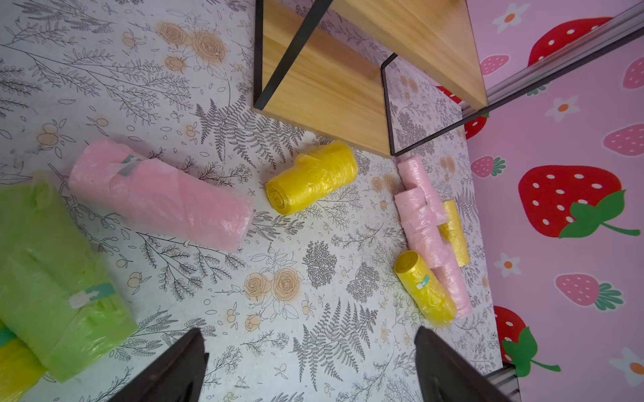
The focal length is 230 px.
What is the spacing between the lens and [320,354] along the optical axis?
29.9 cm

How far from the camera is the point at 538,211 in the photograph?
56.8cm

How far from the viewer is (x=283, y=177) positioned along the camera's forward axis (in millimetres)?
281

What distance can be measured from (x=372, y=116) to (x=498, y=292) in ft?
1.892

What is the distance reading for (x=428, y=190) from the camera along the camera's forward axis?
0.438 meters

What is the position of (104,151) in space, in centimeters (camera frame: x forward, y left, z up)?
(19.7, 18.3, 4.8)

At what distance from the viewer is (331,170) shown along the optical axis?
314 mm

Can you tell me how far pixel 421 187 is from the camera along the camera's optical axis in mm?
436

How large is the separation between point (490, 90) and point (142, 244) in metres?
0.922

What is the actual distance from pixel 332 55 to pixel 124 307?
0.457 meters

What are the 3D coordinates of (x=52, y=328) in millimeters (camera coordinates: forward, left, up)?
(153, 178, -76)

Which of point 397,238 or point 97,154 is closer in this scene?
point 97,154

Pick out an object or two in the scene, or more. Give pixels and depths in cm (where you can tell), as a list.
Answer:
- yellow roll (13, 365)
- pink roll (161, 195): 19.8 cm
- green roll (52, 272): 15.8 cm

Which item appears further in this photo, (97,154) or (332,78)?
(332,78)

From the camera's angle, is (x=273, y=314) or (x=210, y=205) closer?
(x=210, y=205)

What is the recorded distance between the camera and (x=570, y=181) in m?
0.530

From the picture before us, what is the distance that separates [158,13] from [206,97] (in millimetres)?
107

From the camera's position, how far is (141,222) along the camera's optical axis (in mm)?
203
